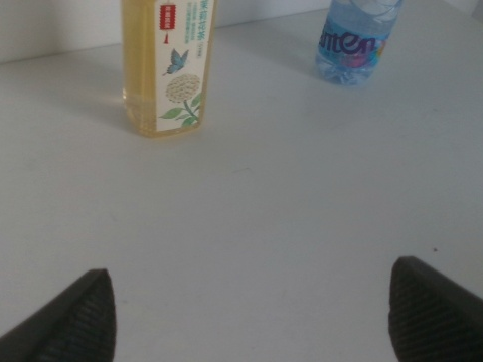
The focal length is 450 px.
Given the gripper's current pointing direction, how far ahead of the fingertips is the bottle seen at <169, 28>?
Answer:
229 mm
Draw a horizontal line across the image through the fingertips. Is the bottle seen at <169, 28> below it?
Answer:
no
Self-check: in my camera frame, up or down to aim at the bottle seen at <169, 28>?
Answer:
up
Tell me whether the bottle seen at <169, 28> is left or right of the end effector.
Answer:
left
